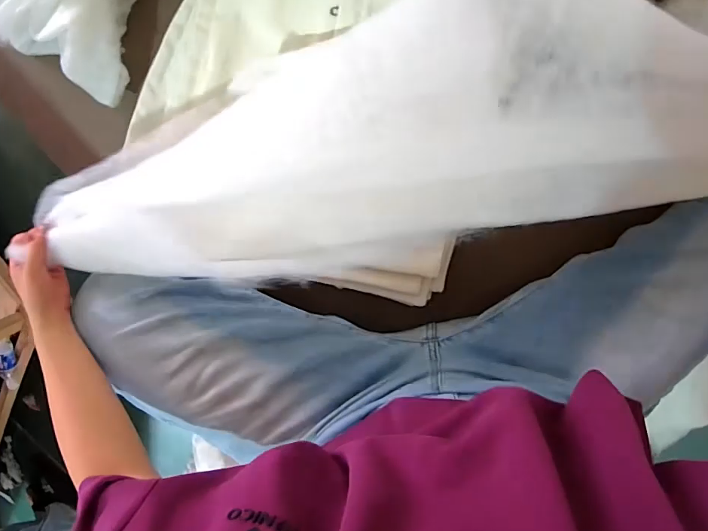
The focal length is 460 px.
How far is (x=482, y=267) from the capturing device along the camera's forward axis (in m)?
0.546

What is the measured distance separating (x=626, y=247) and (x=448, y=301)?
233mm

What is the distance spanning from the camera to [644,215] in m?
0.493

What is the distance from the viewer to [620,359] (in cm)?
43.8

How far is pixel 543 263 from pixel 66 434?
578 millimetres

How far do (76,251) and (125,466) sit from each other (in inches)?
9.30

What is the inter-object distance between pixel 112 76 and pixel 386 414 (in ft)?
1.701

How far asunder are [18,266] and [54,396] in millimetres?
160

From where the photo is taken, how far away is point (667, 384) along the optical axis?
0.435 metres

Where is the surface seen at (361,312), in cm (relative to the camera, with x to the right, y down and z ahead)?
(1.0, 5.7, 57.0)

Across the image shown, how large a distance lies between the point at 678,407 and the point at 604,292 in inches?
29.80

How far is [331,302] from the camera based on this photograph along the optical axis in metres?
0.576

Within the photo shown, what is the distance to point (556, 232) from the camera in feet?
1.714

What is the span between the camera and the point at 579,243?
1.724 feet

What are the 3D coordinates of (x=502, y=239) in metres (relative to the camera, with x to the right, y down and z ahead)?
(0.176, -0.030, 0.531)

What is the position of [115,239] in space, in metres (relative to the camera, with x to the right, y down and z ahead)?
(-0.243, -0.024, 0.425)

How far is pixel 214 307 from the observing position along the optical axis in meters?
0.523

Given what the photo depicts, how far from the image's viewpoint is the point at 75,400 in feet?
1.340
